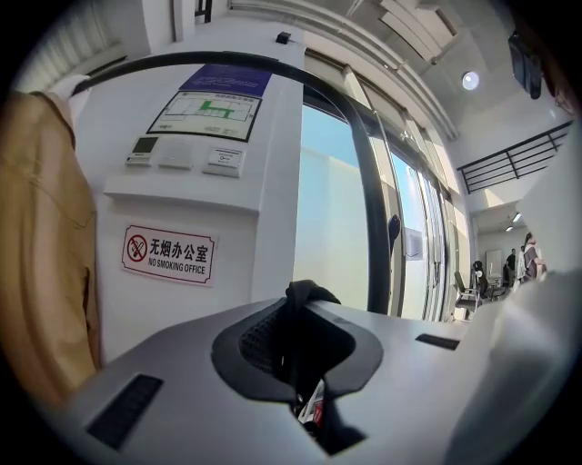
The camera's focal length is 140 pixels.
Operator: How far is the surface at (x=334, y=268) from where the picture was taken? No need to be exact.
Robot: Roughly 0.79 m
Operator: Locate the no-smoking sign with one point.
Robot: (x=170, y=255)
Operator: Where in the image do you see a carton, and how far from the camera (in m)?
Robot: Carton not found
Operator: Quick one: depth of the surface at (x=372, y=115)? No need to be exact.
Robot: Roughly 1.06 m
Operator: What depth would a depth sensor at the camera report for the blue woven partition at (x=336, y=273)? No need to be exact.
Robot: Not in frame
